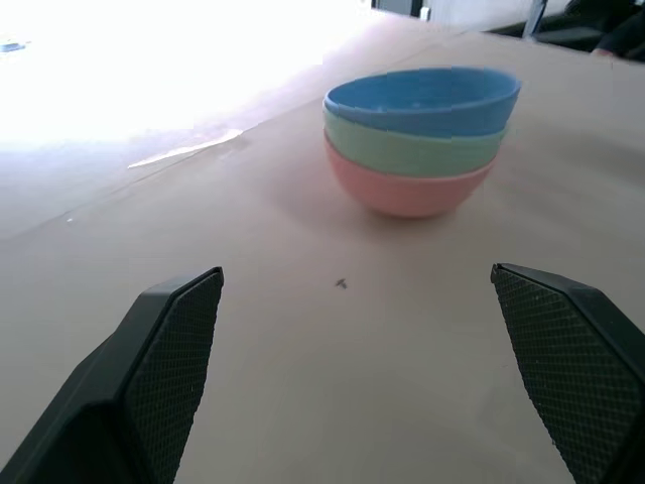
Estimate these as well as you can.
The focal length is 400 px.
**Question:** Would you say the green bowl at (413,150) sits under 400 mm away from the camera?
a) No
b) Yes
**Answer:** b) Yes

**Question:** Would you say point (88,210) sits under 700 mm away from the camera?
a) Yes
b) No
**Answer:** a) Yes

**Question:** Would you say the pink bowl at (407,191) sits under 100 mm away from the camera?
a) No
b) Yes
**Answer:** a) No

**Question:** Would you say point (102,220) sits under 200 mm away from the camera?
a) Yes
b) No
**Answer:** b) No

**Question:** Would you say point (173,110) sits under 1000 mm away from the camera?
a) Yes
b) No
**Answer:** a) Yes

